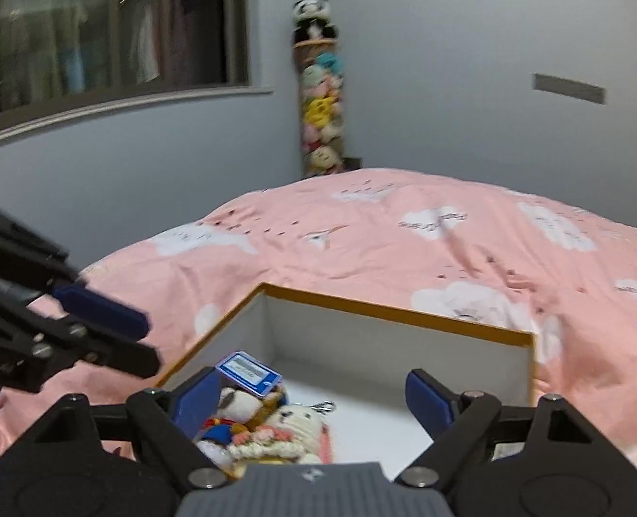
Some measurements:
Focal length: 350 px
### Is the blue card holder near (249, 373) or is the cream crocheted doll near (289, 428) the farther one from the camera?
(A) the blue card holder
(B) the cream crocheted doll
(A)

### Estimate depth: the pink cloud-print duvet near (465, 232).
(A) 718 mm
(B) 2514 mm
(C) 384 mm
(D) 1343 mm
(A)

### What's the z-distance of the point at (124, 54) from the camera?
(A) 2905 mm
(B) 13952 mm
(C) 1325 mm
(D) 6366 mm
(C)

